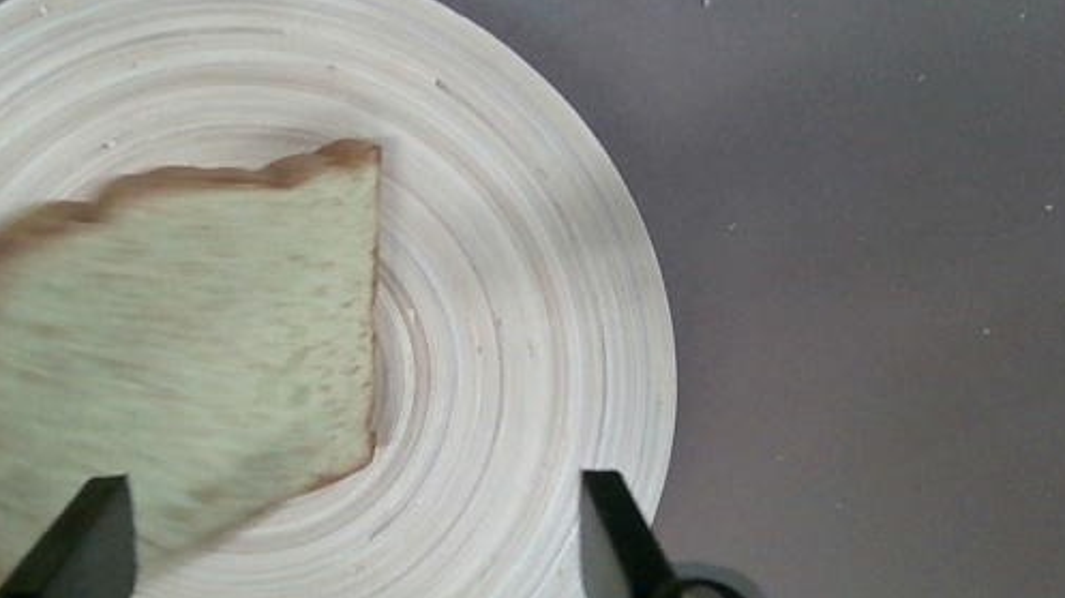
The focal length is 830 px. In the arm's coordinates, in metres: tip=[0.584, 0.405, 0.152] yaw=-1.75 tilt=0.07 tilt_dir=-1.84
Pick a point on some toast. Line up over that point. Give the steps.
Toast: at (185, 350)
Spot straight below the gripper: (352, 324)
Gap right in the picture ~ -0.055 m
Gap up in the picture ~ -0.004 m
Picture right, in the arm's axes = (cos(yaw), sin(yaw)) = (cos(-1.75), sin(-1.75)) = (-0.178, -0.984)
Picture up, in the arm's axes = (-sin(yaw), cos(yaw)) = (0.984, -0.178)
Move = gap right * picture right + gap up * picture up = -0.055 * (-0.178, -0.984) + (-0.004) * (0.984, -0.178) = (0.006, 0.055) m
Target = tip + move = (0.584, 0.405) + (0.006, 0.055) = (0.590, 0.460) m
Length of the move = sqrt(0.006**2 + 0.055**2) = 0.055 m
Lined up before the move (within 0.02 m)? 0.055 >= 0.02, so no
